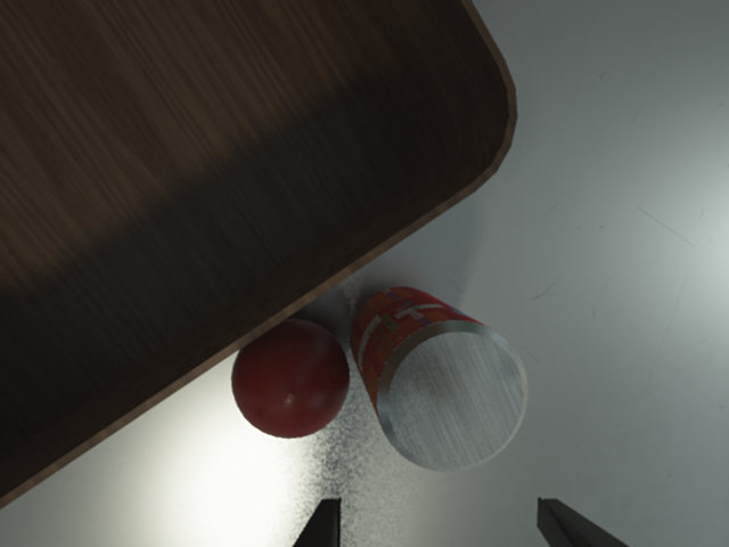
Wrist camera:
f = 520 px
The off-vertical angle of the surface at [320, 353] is 41 deg.
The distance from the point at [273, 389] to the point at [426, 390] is 0.087 m.
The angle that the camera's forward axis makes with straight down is 9 deg.
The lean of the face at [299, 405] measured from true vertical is 79 deg.
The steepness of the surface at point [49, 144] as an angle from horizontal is 0 deg.
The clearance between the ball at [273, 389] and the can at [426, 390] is 0.004 m.
